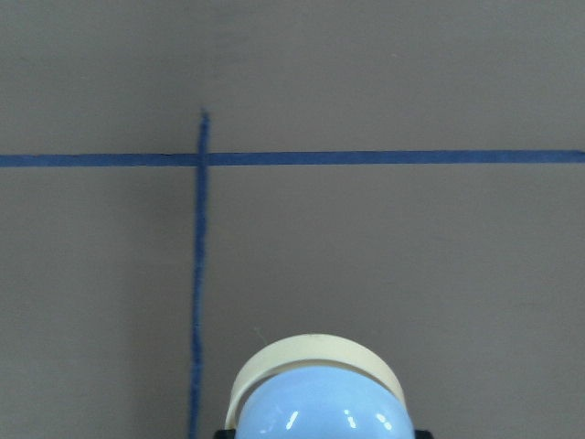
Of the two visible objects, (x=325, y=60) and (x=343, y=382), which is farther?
(x=325, y=60)

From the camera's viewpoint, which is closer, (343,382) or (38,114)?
(343,382)

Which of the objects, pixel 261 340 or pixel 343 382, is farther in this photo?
pixel 261 340

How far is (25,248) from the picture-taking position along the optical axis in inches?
13.64

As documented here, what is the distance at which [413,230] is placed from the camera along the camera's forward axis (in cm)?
34.1

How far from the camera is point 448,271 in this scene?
342mm

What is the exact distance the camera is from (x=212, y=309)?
13.62 inches

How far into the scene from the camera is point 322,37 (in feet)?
1.103

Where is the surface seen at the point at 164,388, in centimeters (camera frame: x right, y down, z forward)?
(-10.6, 13.6, 34.9)

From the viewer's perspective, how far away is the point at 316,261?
343 millimetres

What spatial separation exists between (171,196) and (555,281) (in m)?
0.316

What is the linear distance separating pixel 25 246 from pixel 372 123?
0.980 ft

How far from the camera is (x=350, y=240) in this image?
0.342m

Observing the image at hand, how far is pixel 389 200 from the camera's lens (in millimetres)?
341

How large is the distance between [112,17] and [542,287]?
0.406 metres

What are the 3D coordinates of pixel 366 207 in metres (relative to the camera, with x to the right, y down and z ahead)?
(0.059, -0.012, 0.341)

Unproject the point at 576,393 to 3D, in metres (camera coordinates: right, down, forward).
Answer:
(0.230, 0.140, 0.343)

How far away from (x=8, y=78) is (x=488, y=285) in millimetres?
422

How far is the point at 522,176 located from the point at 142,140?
30.5 cm

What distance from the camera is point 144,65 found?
340mm

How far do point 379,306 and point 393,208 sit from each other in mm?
81
